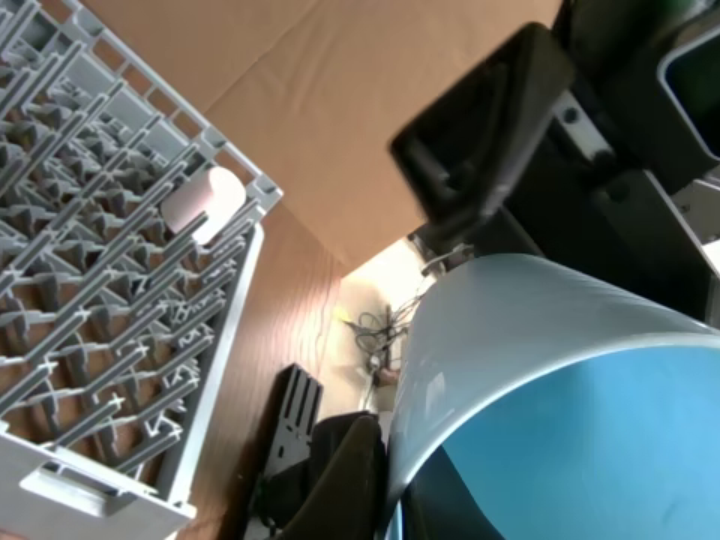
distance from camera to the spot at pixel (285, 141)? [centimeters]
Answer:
88.0
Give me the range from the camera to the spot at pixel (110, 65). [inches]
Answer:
25.5
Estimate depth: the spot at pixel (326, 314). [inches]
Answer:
34.0
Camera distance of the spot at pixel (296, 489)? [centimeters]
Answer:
48.1
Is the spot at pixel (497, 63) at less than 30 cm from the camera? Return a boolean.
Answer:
True
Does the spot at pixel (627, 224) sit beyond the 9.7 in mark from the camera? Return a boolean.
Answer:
False
